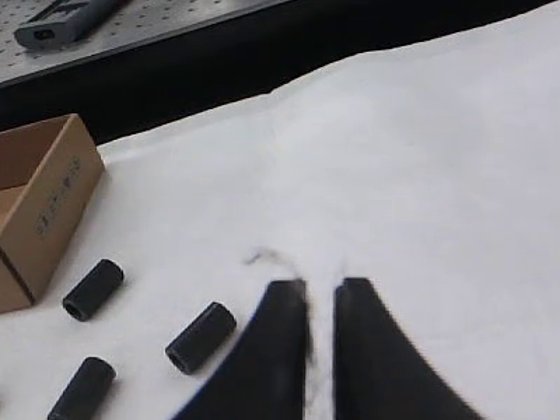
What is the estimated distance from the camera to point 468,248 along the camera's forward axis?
0.356 meters

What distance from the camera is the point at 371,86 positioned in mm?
517

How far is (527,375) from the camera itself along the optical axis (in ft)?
0.949

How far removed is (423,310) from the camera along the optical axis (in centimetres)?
33.4

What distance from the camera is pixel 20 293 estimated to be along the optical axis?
16.58 inches

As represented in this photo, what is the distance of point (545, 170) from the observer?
1.264 feet

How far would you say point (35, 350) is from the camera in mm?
397

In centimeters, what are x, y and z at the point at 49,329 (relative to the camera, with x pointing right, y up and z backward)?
(-13.2, -6.8, -40.8)

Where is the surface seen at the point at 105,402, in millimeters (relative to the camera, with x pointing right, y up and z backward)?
(-85, -94, -352)

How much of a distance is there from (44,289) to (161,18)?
11.32 inches

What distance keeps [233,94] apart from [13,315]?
0.277m

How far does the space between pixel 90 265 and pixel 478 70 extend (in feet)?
0.996

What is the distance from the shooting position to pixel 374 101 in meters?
0.499

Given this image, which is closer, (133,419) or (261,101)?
(133,419)

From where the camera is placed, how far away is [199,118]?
1.843 feet

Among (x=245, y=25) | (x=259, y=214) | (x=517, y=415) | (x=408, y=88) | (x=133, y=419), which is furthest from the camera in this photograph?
(x=245, y=25)

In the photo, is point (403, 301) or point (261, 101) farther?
point (261, 101)

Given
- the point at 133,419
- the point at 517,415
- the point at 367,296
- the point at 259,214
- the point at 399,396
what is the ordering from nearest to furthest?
1. the point at 399,396
2. the point at 367,296
3. the point at 517,415
4. the point at 133,419
5. the point at 259,214

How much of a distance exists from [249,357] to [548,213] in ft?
1.002

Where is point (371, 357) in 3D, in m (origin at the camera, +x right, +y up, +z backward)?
(0.012, -0.019, -0.091)

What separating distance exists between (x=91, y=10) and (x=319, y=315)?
1.418 ft

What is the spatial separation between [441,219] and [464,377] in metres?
0.105

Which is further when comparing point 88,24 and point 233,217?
point 88,24
